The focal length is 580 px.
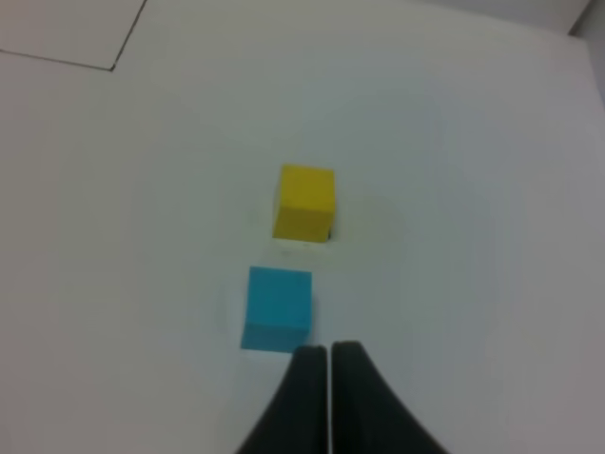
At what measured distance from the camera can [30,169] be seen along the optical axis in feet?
1.415

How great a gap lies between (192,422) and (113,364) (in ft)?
0.199

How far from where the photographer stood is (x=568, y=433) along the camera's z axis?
38.3 centimetres

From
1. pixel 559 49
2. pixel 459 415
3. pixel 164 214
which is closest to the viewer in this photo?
pixel 459 415

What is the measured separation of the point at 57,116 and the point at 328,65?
25.5cm

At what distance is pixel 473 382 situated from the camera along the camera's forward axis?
0.393m

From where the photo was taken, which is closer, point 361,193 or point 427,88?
point 361,193

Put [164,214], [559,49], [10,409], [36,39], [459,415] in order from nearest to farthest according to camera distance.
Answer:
[10,409]
[459,415]
[164,214]
[36,39]
[559,49]

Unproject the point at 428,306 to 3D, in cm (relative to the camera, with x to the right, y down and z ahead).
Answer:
(9.2, 5.8, 42.3)

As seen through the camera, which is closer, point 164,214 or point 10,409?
point 10,409

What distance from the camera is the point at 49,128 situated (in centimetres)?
45.8

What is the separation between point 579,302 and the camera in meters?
0.452

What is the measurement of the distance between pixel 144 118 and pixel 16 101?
0.099 meters

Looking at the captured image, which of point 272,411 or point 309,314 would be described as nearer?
point 272,411

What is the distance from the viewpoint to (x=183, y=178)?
0.453 meters

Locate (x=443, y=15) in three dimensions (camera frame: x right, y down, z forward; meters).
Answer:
(0.161, -0.241, 0.665)

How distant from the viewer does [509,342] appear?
0.418 metres

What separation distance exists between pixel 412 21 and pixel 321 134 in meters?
0.225

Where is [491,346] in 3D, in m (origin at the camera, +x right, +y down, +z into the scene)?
(0.133, 0.085, 0.412)

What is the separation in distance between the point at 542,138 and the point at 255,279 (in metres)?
0.351

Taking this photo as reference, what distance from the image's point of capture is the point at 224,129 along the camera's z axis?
0.493 m

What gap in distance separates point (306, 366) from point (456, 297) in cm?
34.9

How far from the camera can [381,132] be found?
52.8 centimetres
